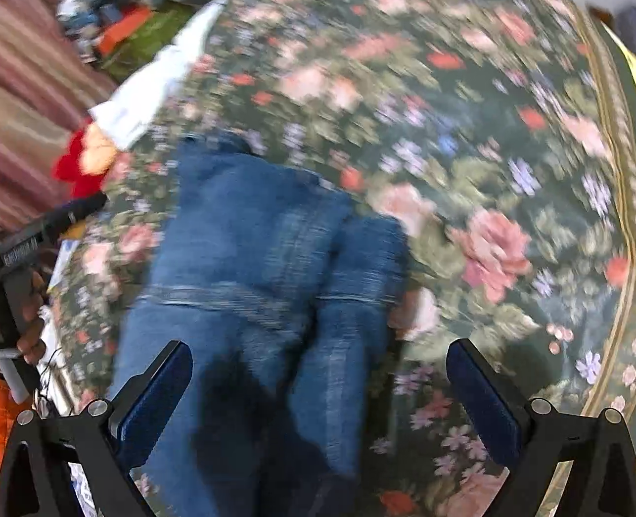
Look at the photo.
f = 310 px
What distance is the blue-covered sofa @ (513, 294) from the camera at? I'd need a view that shows the blue-covered sofa, and this one doesn't.
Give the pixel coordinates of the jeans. (256, 274)
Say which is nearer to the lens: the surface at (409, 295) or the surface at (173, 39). That's the surface at (409, 295).
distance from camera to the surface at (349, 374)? Roughly 0.131 meters from the viewpoint.
